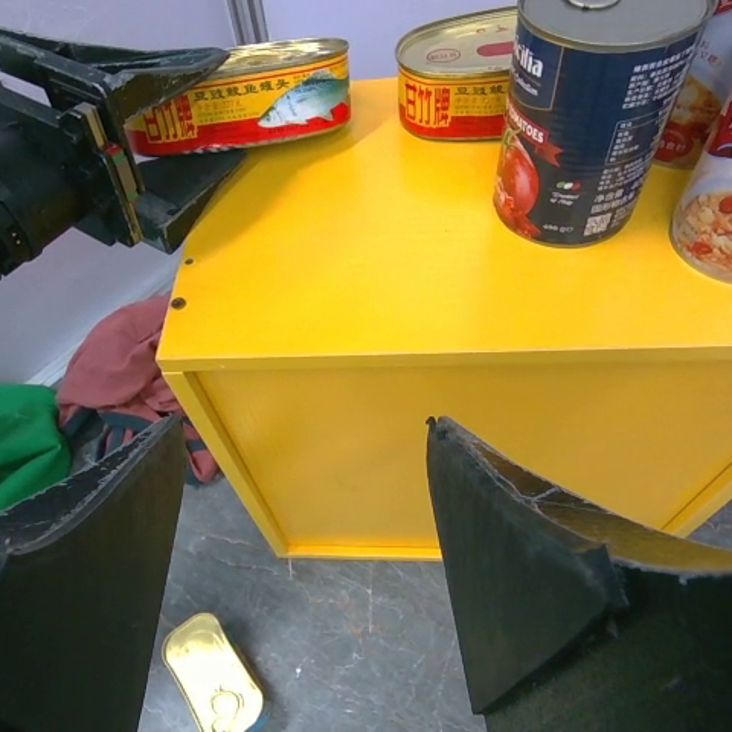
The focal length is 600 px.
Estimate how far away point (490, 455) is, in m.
0.116
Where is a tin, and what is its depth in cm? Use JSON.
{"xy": [282, 90], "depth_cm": 34.3}
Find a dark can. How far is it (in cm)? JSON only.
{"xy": [601, 64], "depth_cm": 22.9}
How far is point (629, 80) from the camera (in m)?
0.232
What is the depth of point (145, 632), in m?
0.114
